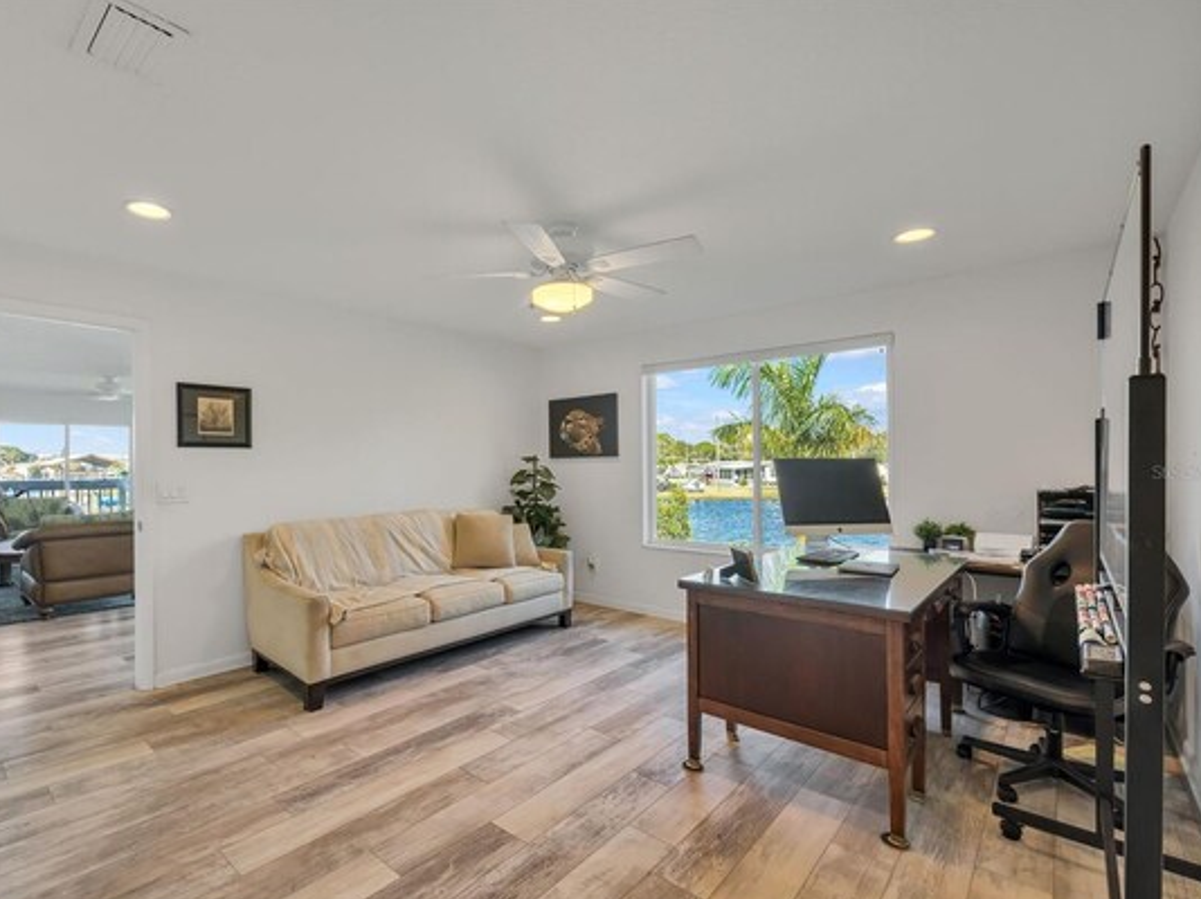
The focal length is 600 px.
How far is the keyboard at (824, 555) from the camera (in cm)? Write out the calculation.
Edges: (797, 558), (858, 556)
Real span ≈ 29.9 cm
Span in pixels = √((858 − 797)² + (558 − 556)²) = 61 px
Distance from the camera = focal length × real span / span in pixels = 600 × 29.9 / 61 = 294.1 cm
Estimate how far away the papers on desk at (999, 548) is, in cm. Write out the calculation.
Edges: (972, 543), (1031, 547)
Real span ≈ 31.2 cm
Span in pixels = √((1031 − 972)² + (547 − 543)²) = 59 px
Distance from the camera = focal length × real span / span in pixels = 600 × 31.2 / 59 = 317.3 cm
